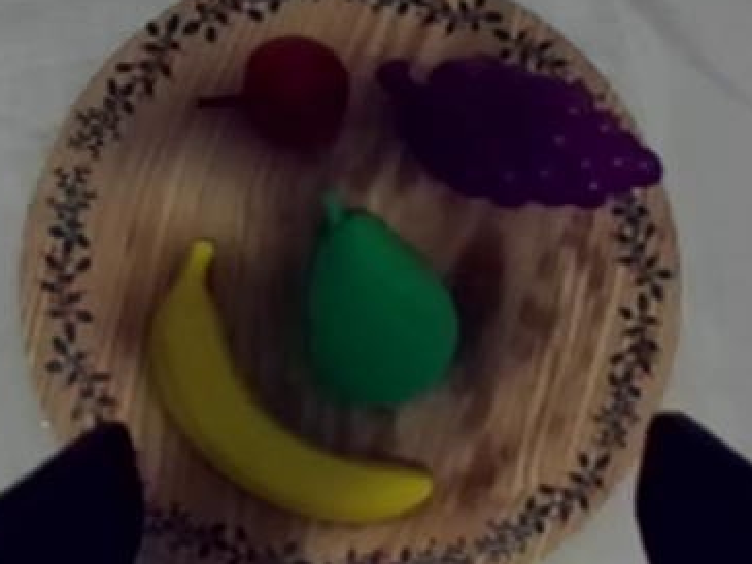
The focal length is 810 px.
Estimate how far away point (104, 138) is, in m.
0.331
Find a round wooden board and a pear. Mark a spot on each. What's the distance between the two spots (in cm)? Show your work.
Round wooden board: at (161, 180), depth ≈ 33.8 cm
Pear: at (382, 311), depth ≈ 30.9 cm
Difference in the image plane ≈ 11.3 cm
Depth difference = 33.8 - 30.9 = 2.9 cm
Total distance = √(difference in the image plane² + depth difference²) = √(11.3² + 2.9²) = 11.7 cm
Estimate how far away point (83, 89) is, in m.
0.329
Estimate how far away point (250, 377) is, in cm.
34.2
